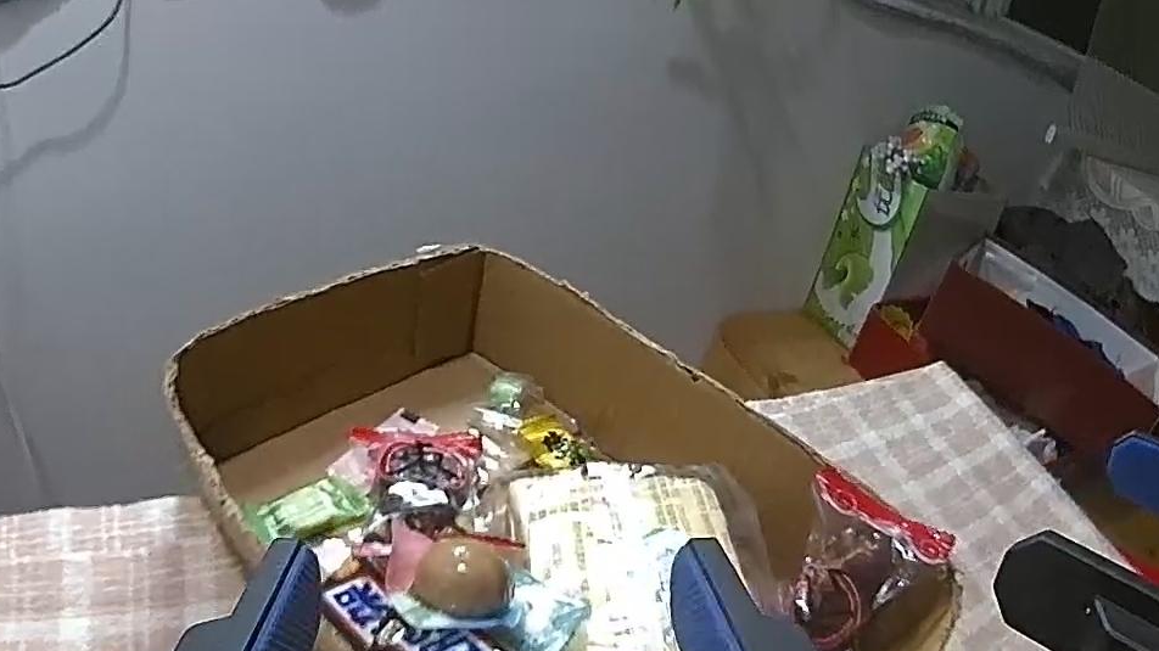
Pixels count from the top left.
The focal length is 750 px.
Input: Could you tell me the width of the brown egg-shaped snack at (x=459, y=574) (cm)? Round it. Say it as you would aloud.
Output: three centimetres
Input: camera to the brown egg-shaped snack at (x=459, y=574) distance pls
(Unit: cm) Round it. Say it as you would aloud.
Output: twenty centimetres
